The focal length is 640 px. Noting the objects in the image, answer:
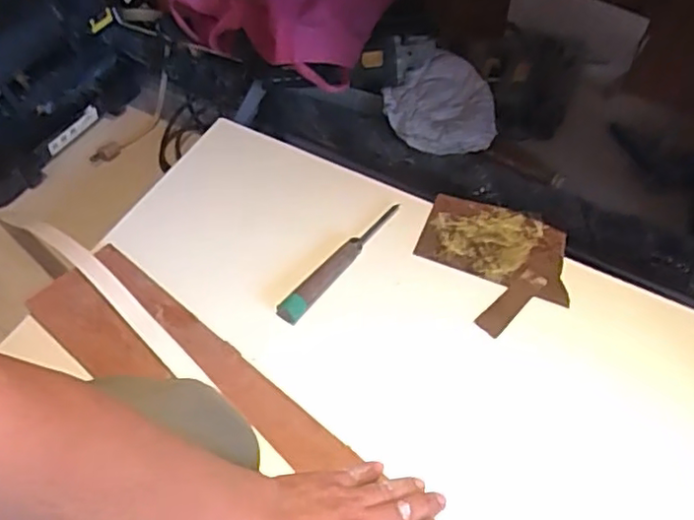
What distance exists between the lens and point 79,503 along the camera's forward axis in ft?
0.976

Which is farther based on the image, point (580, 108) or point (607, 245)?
point (580, 108)

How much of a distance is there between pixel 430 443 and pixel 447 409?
56 mm

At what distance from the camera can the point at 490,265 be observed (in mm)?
735

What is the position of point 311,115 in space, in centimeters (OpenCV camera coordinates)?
(-5.5, -21.9, 96.9)

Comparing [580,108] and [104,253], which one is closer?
[104,253]

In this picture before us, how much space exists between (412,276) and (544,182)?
232mm

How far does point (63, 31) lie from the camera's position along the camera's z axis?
3.071 ft

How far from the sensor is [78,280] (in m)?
0.703

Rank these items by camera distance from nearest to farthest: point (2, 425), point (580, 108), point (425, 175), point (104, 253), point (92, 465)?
point (2, 425)
point (92, 465)
point (104, 253)
point (425, 175)
point (580, 108)

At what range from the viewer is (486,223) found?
2.510 ft

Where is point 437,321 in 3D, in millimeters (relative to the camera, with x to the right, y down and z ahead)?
(121, 82, 853)

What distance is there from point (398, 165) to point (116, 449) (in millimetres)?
682

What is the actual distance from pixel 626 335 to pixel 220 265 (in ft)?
1.551

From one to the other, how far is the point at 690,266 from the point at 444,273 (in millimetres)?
310

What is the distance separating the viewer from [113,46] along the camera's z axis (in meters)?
1.073

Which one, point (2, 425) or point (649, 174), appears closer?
point (2, 425)

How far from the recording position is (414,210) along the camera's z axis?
78.5 centimetres

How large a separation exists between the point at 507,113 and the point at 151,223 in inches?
21.89

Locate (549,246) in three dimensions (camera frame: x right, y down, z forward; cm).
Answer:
(23.5, -1.5, 74.2)

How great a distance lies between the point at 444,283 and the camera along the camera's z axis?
82.8cm

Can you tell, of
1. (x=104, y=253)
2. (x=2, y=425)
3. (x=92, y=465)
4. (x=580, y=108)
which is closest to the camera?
(x=2, y=425)

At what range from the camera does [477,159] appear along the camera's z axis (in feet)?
3.011
